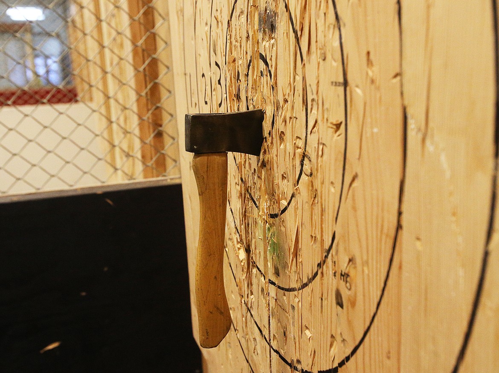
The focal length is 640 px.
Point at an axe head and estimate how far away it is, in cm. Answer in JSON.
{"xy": [225, 132], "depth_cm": 100.5}
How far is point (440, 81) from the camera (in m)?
0.67
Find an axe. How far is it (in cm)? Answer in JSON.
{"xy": [215, 207], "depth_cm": 104.8}
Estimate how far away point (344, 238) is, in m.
0.81
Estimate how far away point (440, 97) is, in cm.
67.2
